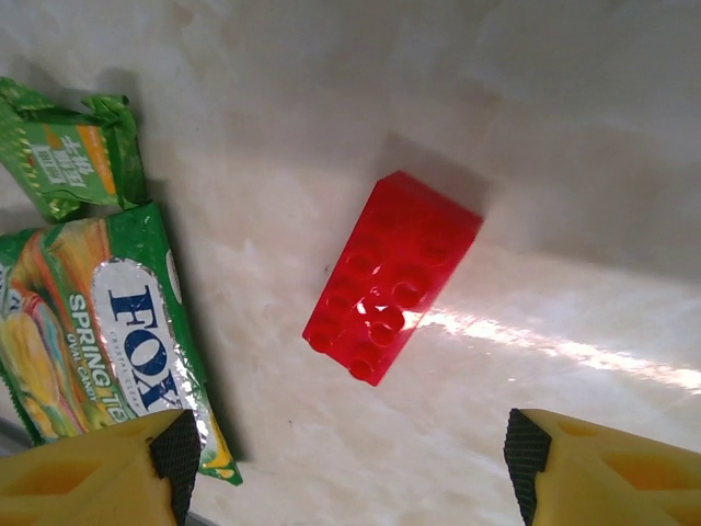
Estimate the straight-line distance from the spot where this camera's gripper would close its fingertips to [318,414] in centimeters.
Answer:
9.9

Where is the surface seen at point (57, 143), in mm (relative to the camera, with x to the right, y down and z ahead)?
(-114, -49, 166)

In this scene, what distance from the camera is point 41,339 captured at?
0.202 meters

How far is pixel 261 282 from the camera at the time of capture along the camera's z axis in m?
0.174

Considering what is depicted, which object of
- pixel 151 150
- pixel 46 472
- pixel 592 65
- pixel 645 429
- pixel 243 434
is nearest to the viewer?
pixel 46 472

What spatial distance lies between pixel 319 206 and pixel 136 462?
0.333ft

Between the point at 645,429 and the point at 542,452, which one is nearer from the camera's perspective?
the point at 542,452

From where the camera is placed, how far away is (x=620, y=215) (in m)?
0.116

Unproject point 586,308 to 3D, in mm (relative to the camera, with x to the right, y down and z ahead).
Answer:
(70, 12, 128)

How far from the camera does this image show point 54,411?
22.0 cm

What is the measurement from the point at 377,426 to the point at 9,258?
18.8 cm

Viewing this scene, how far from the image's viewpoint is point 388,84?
0.129 metres

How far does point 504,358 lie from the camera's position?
5.66 inches

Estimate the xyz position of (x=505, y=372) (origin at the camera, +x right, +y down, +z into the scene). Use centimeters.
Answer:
(5.2, 3.5, 14.5)

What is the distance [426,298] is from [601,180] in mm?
57

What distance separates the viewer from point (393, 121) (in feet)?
0.432

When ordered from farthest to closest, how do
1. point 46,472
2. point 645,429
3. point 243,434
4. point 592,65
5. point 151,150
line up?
point 243,434, point 151,150, point 645,429, point 592,65, point 46,472

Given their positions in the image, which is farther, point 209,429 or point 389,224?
point 209,429

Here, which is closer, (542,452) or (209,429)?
(542,452)

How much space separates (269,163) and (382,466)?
0.432 feet

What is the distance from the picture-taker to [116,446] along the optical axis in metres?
0.072

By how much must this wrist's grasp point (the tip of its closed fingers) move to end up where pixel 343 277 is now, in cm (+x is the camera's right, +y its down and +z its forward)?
(-0.3, -3.2, 4.3)

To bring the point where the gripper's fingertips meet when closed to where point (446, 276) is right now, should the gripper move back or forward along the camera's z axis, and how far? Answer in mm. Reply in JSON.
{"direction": "forward", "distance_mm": 30}

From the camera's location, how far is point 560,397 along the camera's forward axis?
14.1cm

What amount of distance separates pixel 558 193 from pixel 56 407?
0.812ft

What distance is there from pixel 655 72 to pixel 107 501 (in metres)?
0.141

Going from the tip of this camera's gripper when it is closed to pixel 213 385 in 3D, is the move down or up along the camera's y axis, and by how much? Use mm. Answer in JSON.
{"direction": "down", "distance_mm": 22}
